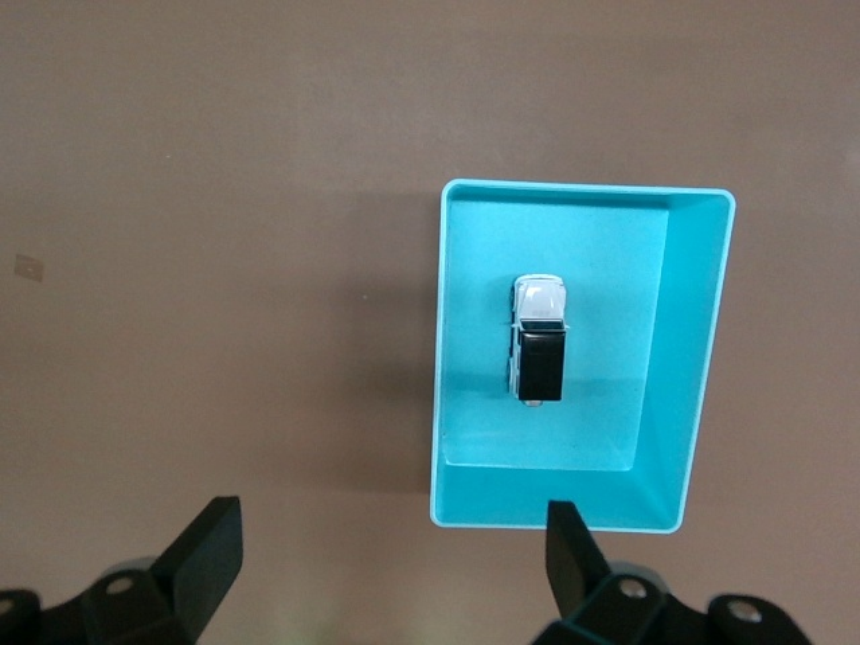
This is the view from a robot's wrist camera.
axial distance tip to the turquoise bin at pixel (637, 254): 15 in
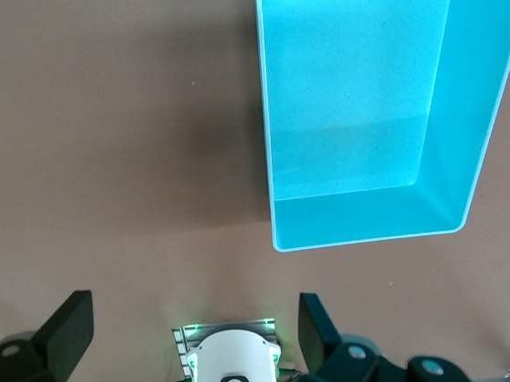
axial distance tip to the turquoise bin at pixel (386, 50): 11 in
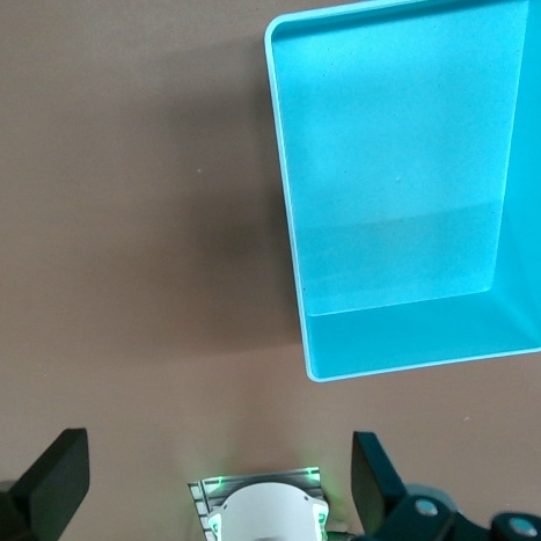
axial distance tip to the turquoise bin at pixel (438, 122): 11 in
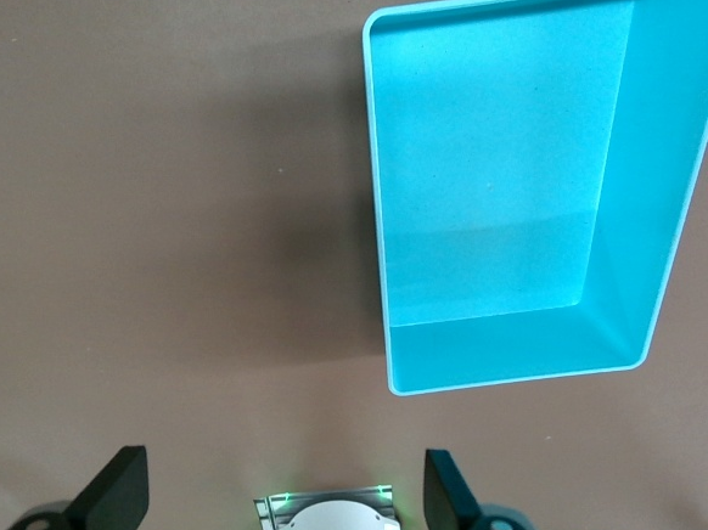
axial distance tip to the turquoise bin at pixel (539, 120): 11 in
